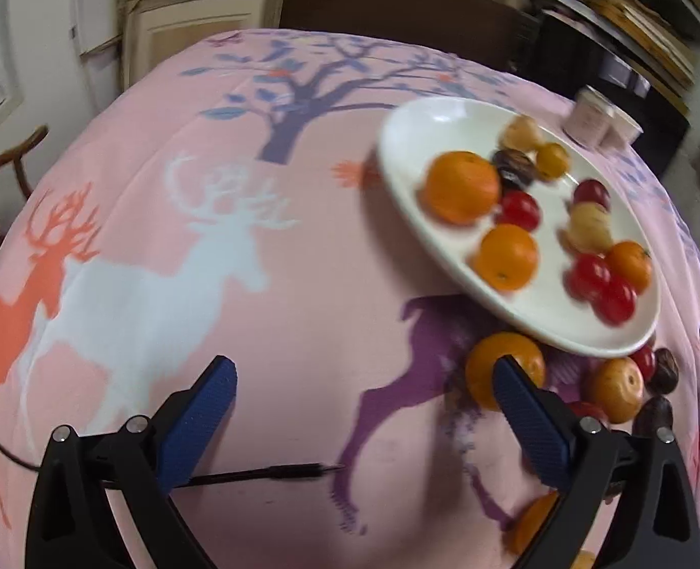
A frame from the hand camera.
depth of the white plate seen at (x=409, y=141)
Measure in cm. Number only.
20.9
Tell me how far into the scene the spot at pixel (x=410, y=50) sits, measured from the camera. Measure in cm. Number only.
40.2
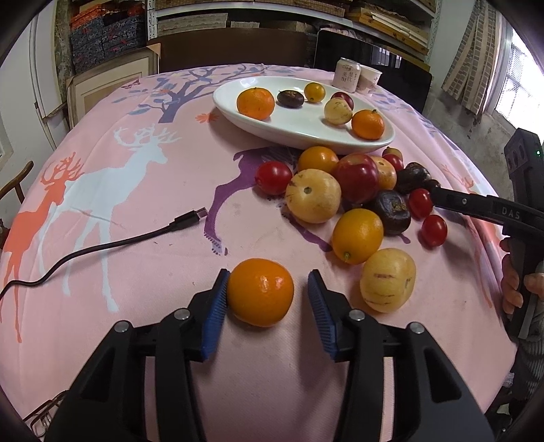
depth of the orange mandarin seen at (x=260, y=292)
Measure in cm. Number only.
9.8
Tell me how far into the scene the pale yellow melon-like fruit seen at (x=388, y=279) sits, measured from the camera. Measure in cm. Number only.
10.0
